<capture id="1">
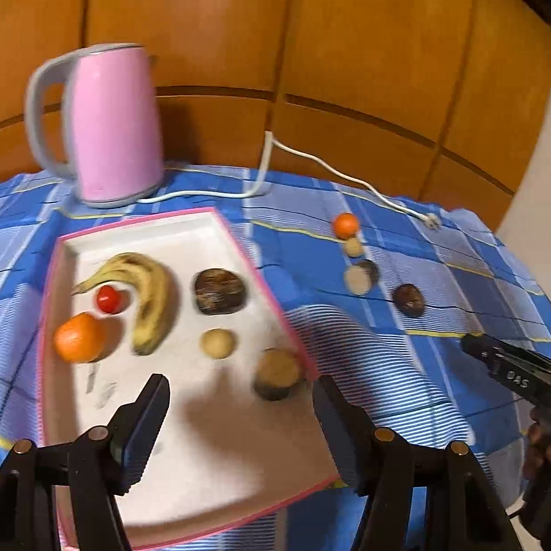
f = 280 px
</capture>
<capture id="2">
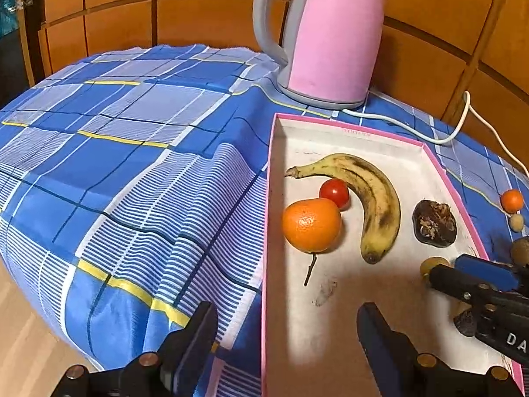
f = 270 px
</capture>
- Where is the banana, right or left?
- Right.
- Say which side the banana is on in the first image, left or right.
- Left.
